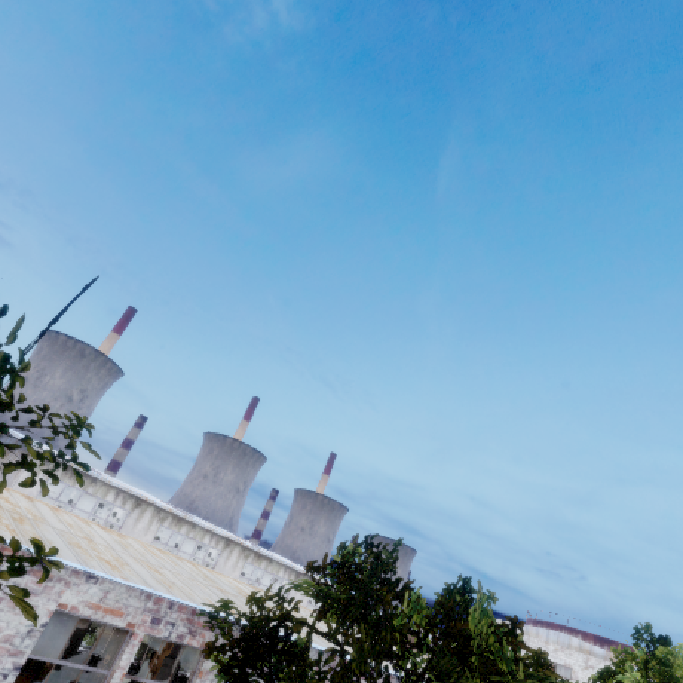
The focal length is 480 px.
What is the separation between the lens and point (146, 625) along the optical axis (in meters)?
9.85

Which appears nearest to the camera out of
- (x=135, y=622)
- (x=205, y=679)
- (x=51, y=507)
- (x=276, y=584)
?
(x=135, y=622)

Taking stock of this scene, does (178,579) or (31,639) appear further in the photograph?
(178,579)

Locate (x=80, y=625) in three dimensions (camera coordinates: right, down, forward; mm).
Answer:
(-9312, 10214, 16833)

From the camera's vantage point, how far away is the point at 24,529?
9699 millimetres

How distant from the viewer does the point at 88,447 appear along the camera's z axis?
4.51 meters

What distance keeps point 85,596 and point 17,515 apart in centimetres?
285

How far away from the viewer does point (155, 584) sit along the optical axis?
419 inches

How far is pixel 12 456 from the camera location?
30.4m

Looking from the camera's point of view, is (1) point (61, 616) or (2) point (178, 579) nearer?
(2) point (178, 579)

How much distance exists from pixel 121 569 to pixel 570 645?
5275 centimetres

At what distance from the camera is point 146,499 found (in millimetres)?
31557

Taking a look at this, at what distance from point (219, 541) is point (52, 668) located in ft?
64.6

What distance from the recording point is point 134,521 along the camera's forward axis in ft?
102

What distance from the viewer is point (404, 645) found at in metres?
7.59

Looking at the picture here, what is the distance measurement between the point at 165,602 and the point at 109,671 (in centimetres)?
150

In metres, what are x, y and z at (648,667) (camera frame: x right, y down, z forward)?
(12.16, 13.00, 18.62)

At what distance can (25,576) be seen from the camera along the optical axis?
334 inches

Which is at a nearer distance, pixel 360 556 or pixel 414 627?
pixel 414 627

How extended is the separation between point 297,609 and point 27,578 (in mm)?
4950

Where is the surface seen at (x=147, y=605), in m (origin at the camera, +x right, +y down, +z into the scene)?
(-4.08, 5.58, 9.92)

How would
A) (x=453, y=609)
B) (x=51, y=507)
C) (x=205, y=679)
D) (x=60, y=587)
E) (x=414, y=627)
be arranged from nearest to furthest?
(x=453, y=609), (x=414, y=627), (x=60, y=587), (x=205, y=679), (x=51, y=507)

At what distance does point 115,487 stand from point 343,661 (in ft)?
92.0
